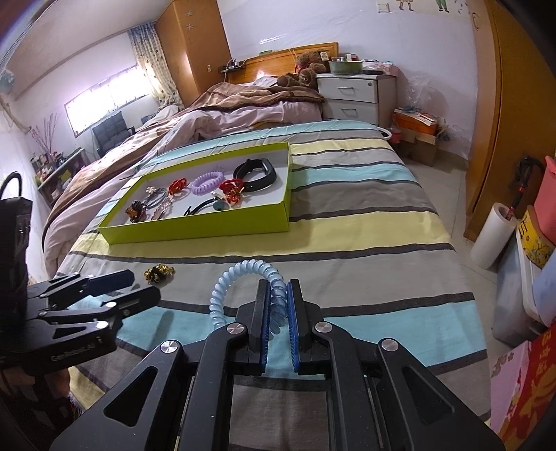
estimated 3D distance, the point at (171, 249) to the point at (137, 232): 5.9 cm
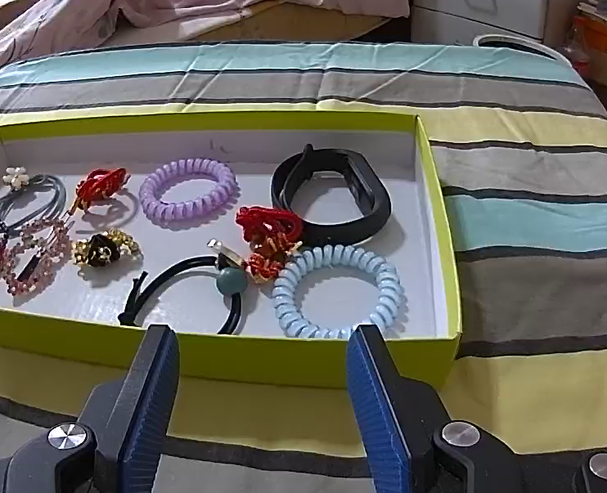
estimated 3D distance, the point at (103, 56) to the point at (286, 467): 42.6 cm
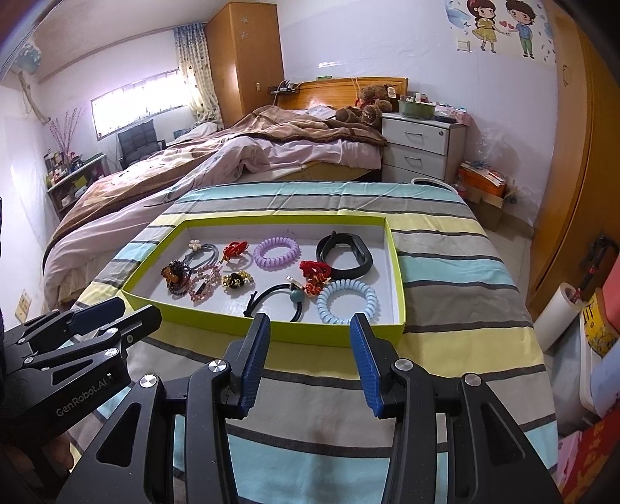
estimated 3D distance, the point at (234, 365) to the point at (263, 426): 9.2 cm
